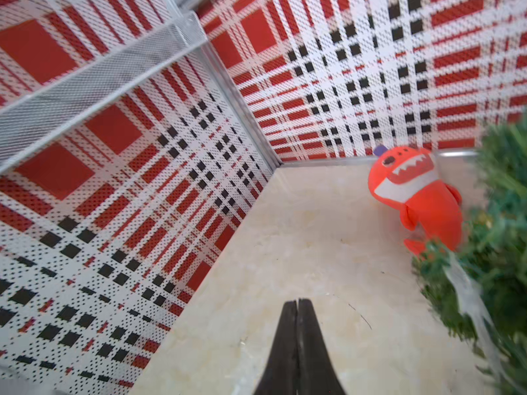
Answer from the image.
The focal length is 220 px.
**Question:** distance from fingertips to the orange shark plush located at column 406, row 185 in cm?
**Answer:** around 33.6 centimetres

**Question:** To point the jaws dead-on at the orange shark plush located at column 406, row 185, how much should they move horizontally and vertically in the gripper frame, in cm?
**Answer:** right 18.2 centimetres / down 6.5 centimetres

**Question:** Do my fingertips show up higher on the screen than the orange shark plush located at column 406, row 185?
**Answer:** no

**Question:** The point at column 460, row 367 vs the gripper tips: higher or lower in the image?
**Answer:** lower

